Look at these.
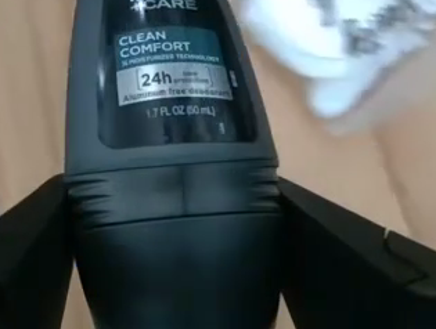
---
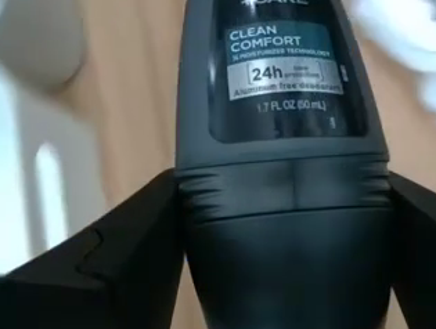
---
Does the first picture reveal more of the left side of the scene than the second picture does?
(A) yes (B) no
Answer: B
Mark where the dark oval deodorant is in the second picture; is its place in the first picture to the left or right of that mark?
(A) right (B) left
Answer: B
